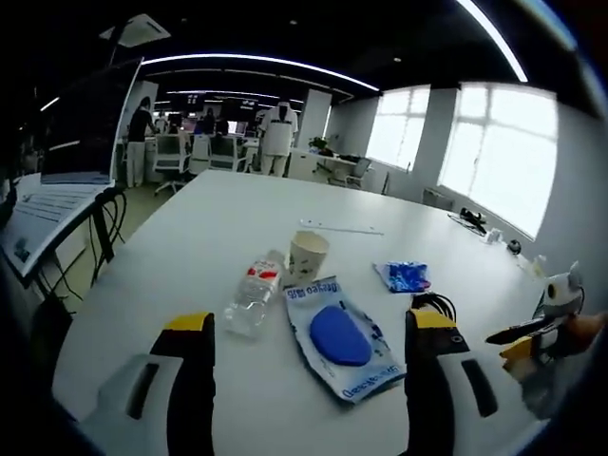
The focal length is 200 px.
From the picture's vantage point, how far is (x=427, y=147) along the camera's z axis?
2.761 metres

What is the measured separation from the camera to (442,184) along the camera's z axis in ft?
8.273

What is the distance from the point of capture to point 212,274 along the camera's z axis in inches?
12.53

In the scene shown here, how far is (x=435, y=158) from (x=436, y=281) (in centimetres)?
299.3

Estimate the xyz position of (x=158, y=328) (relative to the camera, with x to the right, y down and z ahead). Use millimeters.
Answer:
(-207, 140, 186)

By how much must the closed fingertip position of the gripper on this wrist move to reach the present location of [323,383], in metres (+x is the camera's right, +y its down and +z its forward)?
(0.019, 0.140, 0.062)

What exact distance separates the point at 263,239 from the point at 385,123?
458.9cm

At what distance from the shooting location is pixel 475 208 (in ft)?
6.299

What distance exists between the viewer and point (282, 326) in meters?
0.259

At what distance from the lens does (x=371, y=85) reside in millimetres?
3716

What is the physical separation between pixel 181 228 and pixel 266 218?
0.242 m

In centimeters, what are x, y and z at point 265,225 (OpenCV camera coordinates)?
(-12.0, 0.0, 53.5)

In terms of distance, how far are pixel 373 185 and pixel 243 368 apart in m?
4.172

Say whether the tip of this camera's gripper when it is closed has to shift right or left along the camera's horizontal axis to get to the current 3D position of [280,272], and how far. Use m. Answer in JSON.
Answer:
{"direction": "left", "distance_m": 0.042}

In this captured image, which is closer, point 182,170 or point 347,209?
point 347,209

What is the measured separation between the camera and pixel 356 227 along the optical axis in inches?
25.75

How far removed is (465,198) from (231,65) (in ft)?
18.869

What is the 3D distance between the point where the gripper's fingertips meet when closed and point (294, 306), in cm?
17.7

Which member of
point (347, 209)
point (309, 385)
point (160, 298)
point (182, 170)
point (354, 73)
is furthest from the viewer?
point (354, 73)

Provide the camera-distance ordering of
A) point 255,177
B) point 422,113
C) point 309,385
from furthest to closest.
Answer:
point 422,113 > point 255,177 > point 309,385

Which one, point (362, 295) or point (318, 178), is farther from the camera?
point (318, 178)

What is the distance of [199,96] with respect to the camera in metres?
2.465

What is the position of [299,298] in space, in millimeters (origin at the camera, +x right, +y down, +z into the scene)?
(-16, 114, 299)

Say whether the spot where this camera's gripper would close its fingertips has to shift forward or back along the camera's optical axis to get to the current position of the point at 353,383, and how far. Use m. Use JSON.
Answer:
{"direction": "forward", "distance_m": 0.053}

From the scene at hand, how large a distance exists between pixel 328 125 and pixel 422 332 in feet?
22.817

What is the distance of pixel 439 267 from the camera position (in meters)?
0.514
